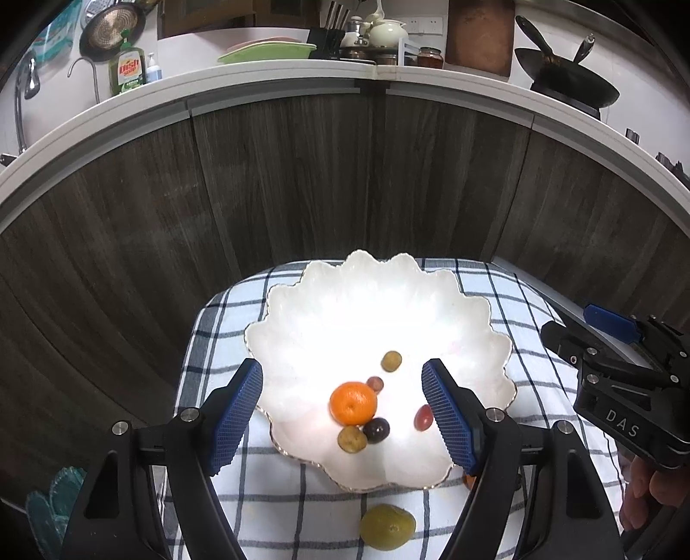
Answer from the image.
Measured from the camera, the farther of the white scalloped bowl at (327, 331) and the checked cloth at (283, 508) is the white scalloped bowl.
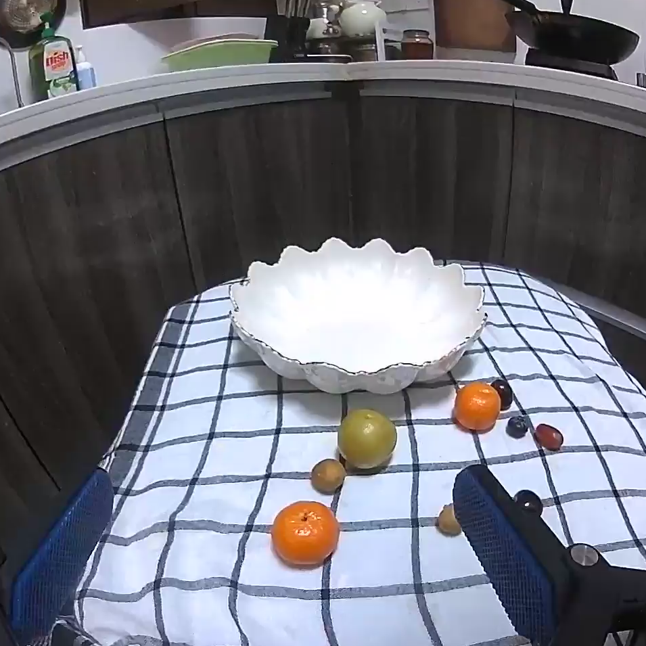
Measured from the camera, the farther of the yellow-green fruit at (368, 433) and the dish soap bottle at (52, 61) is the dish soap bottle.
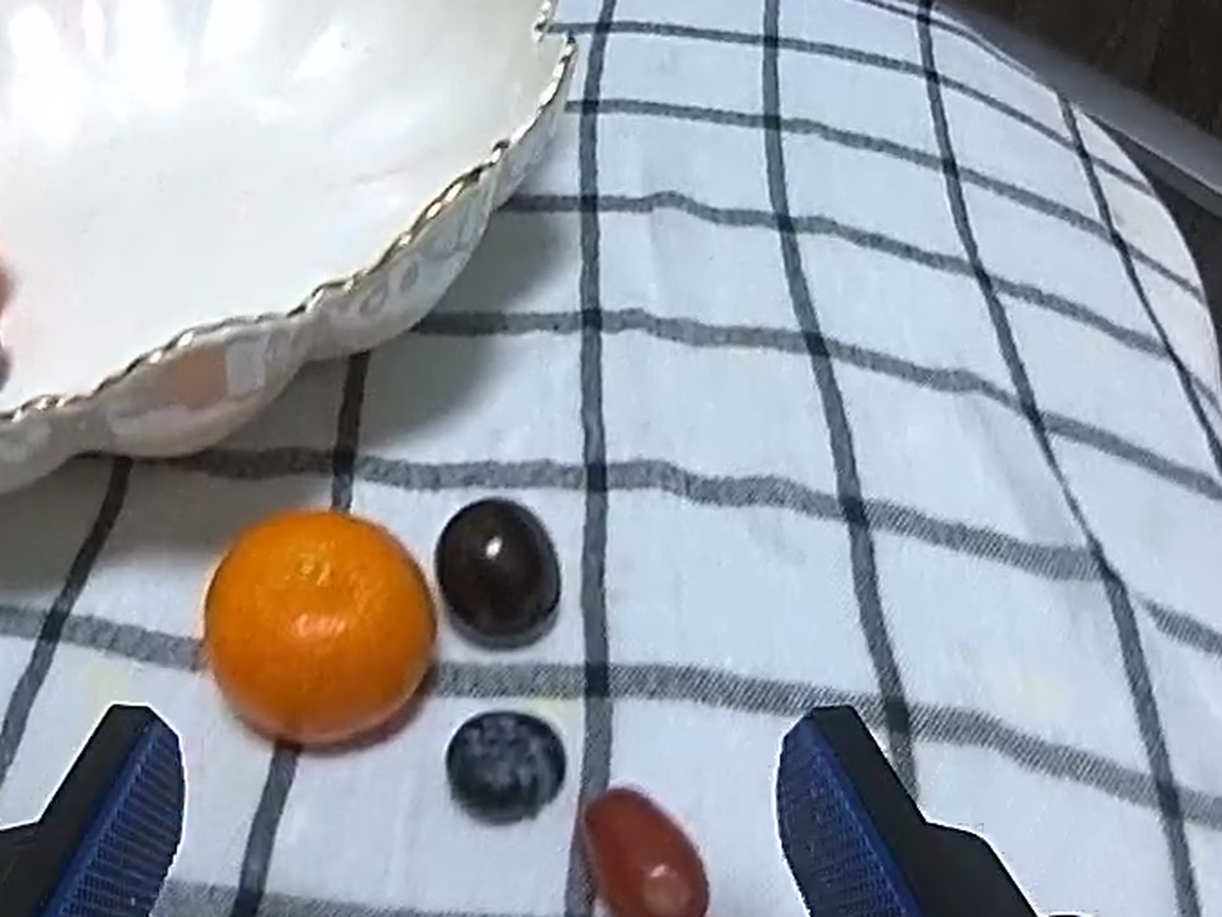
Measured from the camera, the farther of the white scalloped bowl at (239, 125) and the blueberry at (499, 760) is the white scalloped bowl.
